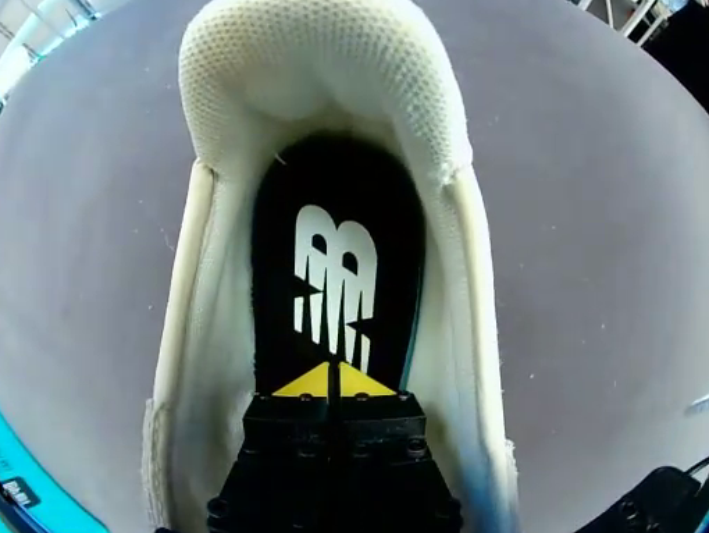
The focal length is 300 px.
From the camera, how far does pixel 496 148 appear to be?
5.79 inches

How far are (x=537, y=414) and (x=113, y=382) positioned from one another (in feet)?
0.883

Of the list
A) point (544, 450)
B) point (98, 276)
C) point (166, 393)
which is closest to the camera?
point (166, 393)

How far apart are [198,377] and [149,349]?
0.365 feet

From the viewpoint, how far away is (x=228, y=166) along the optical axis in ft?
0.195

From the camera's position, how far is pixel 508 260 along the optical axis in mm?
141

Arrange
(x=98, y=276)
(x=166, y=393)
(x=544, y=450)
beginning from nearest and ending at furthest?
(x=166, y=393) < (x=544, y=450) < (x=98, y=276)

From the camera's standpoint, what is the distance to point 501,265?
0.461 ft

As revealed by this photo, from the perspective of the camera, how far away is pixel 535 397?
132mm

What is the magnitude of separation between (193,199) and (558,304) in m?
0.175

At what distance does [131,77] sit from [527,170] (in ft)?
1.065

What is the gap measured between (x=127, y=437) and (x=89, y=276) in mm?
120

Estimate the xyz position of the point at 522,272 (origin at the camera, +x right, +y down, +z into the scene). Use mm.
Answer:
(90, 4, 140)

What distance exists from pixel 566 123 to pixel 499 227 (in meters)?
0.106

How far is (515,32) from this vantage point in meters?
0.157

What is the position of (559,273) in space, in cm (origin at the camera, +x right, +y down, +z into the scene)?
(11.7, 0.6, 13.9)

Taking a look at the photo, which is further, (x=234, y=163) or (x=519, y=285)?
(x=519, y=285)

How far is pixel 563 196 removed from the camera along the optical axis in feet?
0.469

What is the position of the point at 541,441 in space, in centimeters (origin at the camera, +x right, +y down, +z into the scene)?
(11.5, 10.7, 12.8)

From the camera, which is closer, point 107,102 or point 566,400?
point 566,400

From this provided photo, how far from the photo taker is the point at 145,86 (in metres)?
0.163

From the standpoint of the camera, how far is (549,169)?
14.5 cm

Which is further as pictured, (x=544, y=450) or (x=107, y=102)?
(x=107, y=102)
